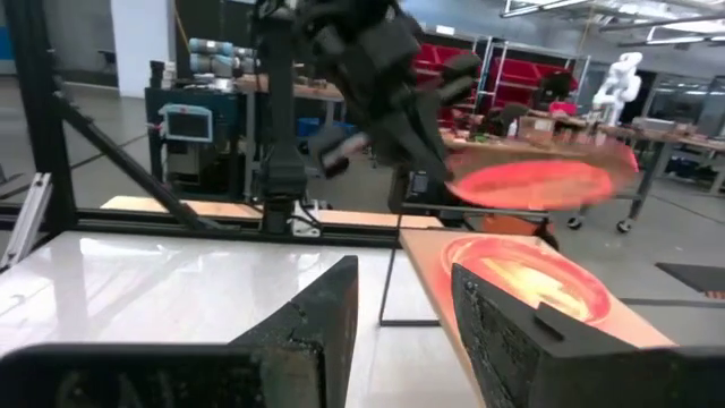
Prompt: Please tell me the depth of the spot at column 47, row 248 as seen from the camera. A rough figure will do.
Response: The depth of the spot at column 47, row 248 is 0.56 m.

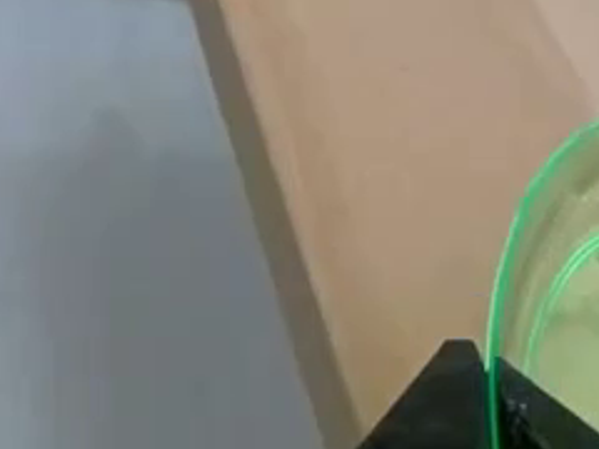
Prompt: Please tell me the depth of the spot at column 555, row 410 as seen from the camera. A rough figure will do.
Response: The depth of the spot at column 555, row 410 is 0.08 m.

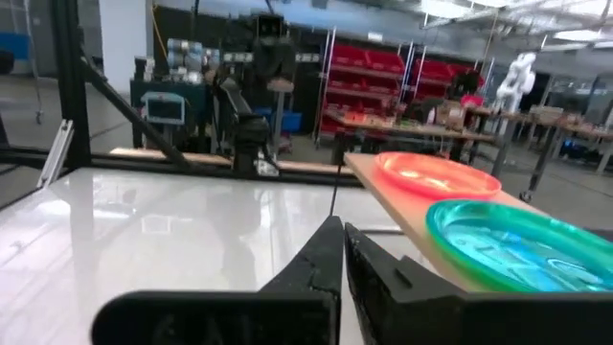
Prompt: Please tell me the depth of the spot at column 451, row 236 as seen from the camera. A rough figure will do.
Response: The depth of the spot at column 451, row 236 is 0.25 m.

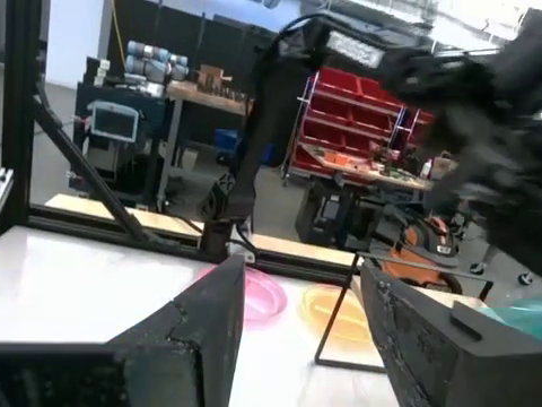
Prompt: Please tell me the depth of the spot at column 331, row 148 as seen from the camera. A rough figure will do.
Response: The depth of the spot at column 331, row 148 is 3.81 m.

